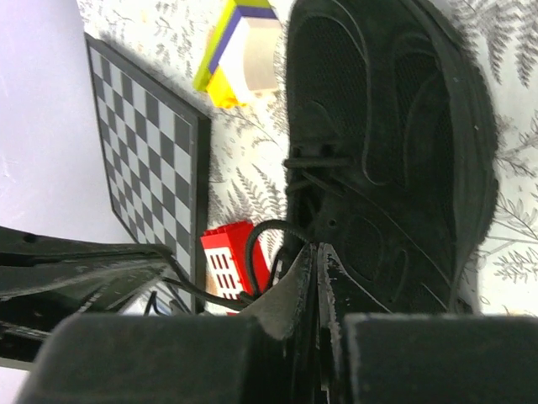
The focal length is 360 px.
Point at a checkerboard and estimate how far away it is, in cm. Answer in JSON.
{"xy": [155, 130], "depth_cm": 43.1}
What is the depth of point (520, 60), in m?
0.169
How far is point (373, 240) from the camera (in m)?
0.173
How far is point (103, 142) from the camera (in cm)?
59.5
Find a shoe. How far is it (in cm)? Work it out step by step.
Location: (392, 183)
Endpoints: (290, 136), (493, 169)
Apparent span = sqrt((493 - 290)**2 + (169 - 136)**2) = 206 px
True span ~ 10.4 cm
Distance = focal length * true span / apparent span = 360 * 10.4 / 206 = 18.2 cm
